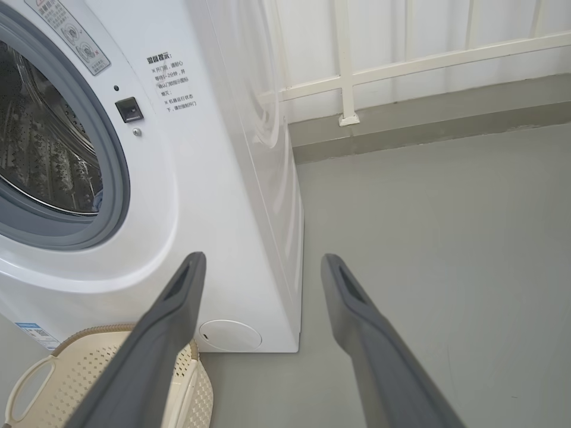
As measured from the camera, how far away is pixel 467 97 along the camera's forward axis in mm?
1021

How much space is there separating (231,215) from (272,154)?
0.555 feet

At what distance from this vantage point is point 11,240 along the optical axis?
39.6 cm

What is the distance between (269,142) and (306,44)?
2.093ft

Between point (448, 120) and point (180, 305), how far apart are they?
1.064 metres

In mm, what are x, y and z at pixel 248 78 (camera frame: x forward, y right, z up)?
(348, -45, 164)

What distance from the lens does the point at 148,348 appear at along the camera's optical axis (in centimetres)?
6.5

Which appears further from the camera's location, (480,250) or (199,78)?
(480,250)

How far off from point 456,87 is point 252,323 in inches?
41.89

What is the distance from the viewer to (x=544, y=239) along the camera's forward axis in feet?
1.957

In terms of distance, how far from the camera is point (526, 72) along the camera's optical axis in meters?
1.014

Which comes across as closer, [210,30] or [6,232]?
[210,30]

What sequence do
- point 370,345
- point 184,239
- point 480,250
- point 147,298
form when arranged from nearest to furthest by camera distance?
point 370,345 → point 184,239 → point 147,298 → point 480,250

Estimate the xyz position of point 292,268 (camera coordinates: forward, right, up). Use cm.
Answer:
(52.1, 1.3, -9.8)

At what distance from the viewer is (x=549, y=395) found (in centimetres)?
39.2

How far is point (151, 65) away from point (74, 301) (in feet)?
1.383

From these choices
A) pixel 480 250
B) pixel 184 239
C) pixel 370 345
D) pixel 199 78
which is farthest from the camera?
pixel 480 250

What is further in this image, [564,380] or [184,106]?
[564,380]

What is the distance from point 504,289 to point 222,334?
19.07 inches

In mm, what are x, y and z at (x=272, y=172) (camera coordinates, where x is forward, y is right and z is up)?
(437, -19, 62)

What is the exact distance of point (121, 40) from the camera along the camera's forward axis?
22.0cm

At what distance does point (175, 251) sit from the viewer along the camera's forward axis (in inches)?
14.03

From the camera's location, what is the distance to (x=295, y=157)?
1.009 m
